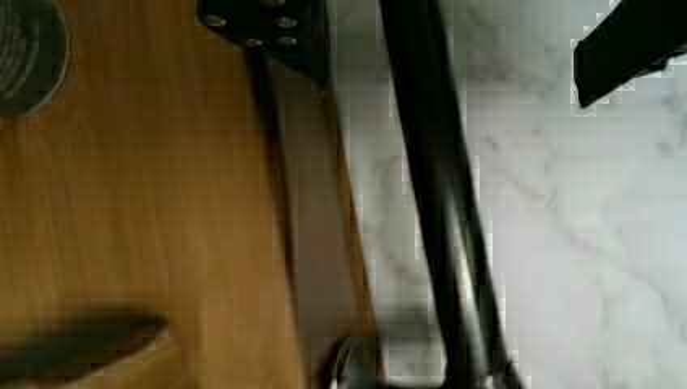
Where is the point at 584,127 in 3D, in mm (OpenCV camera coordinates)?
(112, -30, 241)

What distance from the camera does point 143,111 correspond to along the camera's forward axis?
144 millimetres

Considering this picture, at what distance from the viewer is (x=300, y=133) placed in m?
0.181

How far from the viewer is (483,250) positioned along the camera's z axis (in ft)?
0.573

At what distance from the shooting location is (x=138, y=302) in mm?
144

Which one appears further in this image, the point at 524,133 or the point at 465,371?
the point at 524,133

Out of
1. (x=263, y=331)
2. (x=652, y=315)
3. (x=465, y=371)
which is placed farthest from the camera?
(x=652, y=315)

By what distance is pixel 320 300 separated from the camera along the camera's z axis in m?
0.171

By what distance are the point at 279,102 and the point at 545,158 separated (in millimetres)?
146

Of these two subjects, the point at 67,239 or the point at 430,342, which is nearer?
the point at 67,239

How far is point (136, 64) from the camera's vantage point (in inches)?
5.70

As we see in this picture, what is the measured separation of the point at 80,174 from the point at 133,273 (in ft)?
0.110

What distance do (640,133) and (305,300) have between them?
0.599 ft

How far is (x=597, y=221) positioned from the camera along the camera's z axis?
241mm

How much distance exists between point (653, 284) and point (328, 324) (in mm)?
163

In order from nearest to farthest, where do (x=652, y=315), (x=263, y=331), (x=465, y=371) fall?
(x=263, y=331) → (x=465, y=371) → (x=652, y=315)

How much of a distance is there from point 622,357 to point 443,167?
0.148m

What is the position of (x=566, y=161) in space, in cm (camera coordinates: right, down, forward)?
(10.4, -1.4, 24.3)

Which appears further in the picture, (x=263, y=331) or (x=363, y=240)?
(x=363, y=240)

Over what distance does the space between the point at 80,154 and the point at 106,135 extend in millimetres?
10

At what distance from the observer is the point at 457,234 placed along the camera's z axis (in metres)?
0.172

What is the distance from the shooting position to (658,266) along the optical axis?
0.236 m

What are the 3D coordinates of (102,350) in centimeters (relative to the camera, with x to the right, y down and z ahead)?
(-6.3, 4.1, 12.7)
